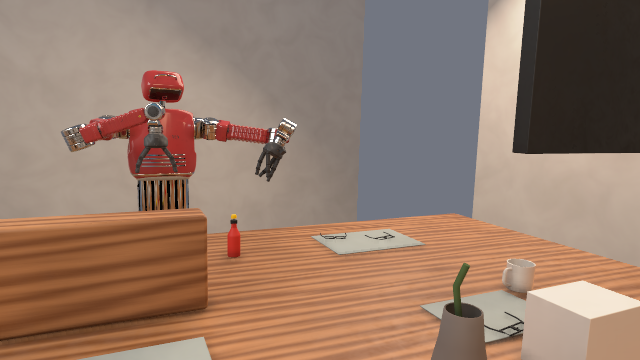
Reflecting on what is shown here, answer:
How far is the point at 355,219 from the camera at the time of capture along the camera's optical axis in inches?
221.76

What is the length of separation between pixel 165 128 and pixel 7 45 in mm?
2899

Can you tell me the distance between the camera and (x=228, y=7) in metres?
4.599

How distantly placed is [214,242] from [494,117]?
8.034 feet

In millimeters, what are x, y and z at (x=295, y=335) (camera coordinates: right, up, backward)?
(-64, -403, -1088)

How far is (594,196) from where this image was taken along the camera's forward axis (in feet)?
8.561

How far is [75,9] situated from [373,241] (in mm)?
3835

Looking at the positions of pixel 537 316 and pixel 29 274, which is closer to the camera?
pixel 537 316

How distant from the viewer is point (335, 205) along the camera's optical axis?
17.973 feet

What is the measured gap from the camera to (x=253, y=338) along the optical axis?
1068mm

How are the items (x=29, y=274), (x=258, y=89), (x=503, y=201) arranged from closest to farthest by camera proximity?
(x=29, y=274) → (x=503, y=201) → (x=258, y=89)

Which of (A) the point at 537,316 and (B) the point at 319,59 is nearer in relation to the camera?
(A) the point at 537,316

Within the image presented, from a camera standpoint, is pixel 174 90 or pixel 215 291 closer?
pixel 215 291

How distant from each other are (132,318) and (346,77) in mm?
4562

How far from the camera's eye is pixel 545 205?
292.0 cm

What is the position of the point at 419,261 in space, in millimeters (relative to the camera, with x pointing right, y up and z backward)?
(405, -332, -1706)

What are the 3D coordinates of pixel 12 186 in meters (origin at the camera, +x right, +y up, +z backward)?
(-2.935, -0.062, -4.004)

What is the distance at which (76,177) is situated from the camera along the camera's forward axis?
13.827 ft

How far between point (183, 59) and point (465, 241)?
3.635 m

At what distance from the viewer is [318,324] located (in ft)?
3.775

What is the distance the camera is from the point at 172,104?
4495mm

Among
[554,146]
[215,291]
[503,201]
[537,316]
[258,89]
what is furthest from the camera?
[258,89]

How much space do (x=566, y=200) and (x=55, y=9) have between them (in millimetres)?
4634
